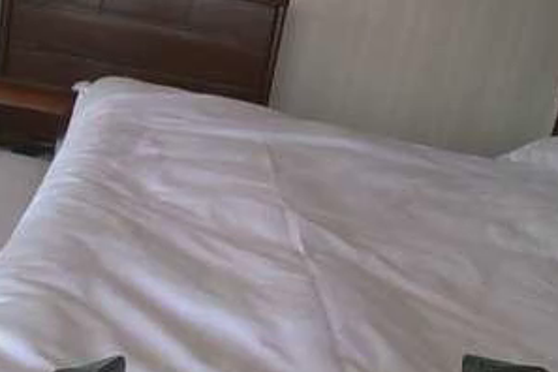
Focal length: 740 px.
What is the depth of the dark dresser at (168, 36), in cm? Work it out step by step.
Actual size ≈ 112.3 cm
Edge pixels: (2, 7), (276, 55)
Size in pixels = √((276 - 2)² + (55 - 7)²) = 278 px
Depth = focal length × actual size / size in pixels = 740 × 112.3 / 278 = 298.9 cm
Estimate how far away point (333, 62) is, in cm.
362.7
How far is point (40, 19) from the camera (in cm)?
297.7
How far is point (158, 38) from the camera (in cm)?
304.7
